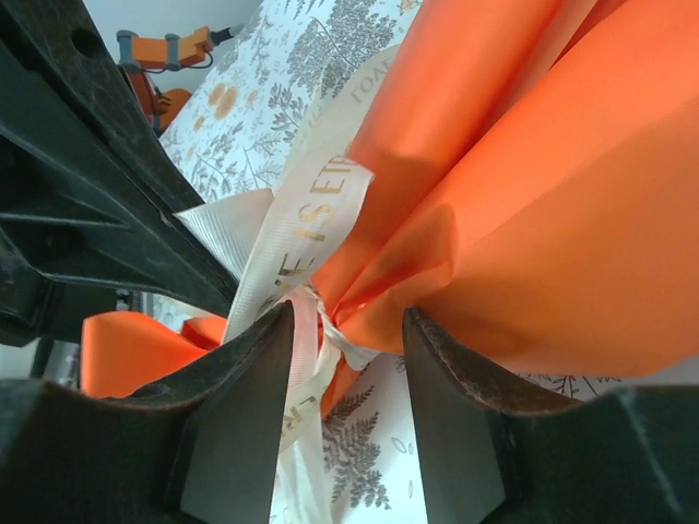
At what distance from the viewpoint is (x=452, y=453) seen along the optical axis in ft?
0.244

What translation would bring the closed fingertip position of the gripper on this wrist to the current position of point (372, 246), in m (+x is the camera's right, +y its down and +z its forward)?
(0.010, -0.024, 0.010)

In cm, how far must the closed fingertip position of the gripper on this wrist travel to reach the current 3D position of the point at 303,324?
3.3

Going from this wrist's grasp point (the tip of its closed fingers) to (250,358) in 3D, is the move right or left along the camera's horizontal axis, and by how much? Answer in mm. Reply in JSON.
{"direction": "left", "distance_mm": 21}

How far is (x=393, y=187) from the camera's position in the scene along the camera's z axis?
150mm

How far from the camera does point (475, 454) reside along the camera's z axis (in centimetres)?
6.1

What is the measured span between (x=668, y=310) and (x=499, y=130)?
6.3 centimetres

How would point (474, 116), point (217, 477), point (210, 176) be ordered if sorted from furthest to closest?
point (210, 176), point (474, 116), point (217, 477)

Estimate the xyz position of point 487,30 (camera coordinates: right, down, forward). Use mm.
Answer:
(40, -67, 125)

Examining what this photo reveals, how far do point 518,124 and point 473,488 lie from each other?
0.305 ft

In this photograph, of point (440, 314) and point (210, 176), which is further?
point (210, 176)

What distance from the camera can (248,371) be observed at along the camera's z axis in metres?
0.088

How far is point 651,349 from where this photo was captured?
0.358ft

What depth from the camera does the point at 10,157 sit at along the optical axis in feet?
0.406

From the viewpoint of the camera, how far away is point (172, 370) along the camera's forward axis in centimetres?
22.9

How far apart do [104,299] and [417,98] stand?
38.9 centimetres

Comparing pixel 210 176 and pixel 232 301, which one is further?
pixel 210 176

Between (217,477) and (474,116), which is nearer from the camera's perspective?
(217,477)

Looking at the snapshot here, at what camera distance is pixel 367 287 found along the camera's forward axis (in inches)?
6.38

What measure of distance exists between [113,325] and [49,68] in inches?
6.24

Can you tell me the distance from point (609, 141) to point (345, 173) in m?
0.068

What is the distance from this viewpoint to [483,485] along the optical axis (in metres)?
0.063

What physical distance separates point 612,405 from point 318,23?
0.414 m

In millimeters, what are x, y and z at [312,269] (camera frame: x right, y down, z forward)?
(-11, 3, 123)

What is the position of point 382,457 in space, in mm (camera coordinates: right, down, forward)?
(14, 90, 195)

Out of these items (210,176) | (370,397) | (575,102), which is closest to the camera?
(575,102)

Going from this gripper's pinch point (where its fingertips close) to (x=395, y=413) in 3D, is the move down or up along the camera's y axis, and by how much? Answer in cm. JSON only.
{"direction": "down", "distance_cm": 5.2}
